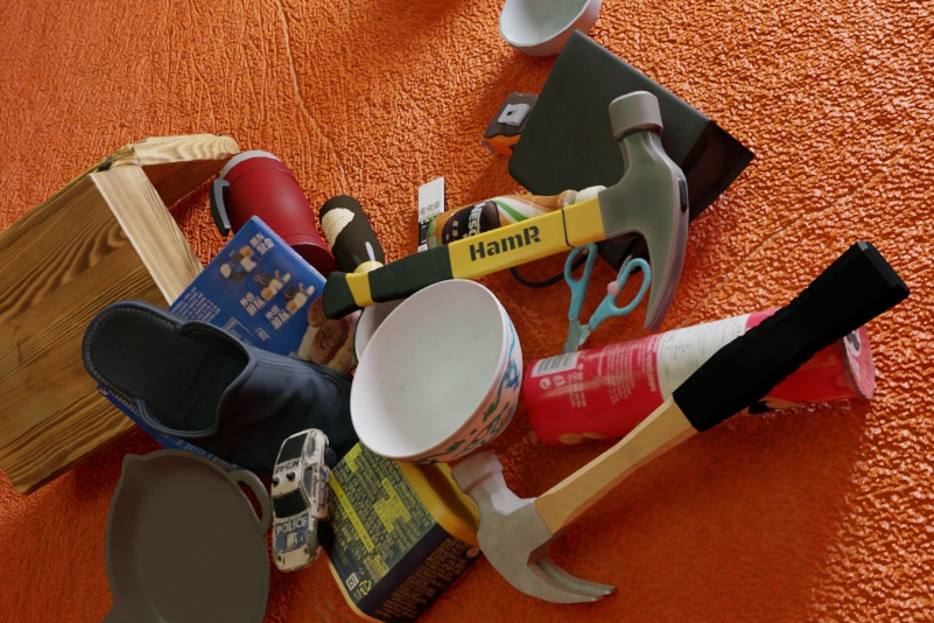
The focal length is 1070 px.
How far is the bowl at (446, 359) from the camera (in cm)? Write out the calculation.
Opposite edges: (443, 280), (442, 462)
Real size across the view ≈ 13.6 cm
Apparent size = √((443 - 442)² + (462 - 280)²) = 182 px
Distance = focal length × real size / apparent size = 1070 × 13.6 / 182 = 80.0 cm
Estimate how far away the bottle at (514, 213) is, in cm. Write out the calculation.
Opposite edges: (427, 236), (602, 185)
Real size across the view ≈ 14.9 cm
Apparent size = √((602 - 427)² + (236 - 185)²) = 182 px
Distance = focal length × real size / apparent size = 1070 × 14.9 / 182 = 87.6 cm
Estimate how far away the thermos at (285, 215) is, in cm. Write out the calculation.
Opposite edges: (210, 206), (333, 255)
Real size across the view ≈ 13.4 cm
Apparent size = √((333 - 210)² + (255 - 206)²) = 132 px
Distance = focal length × real size / apparent size = 1070 × 13.4 / 132 = 108.6 cm
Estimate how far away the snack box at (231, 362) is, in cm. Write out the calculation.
Opposite edges: (115, 405), (324, 279)
Real size across the view ≈ 21.9 cm
Apparent size = √((324 - 115)² + (405 - 279)²) = 244 px
Distance = focal length × real size / apparent size = 1070 × 21.9 / 244 = 96.0 cm
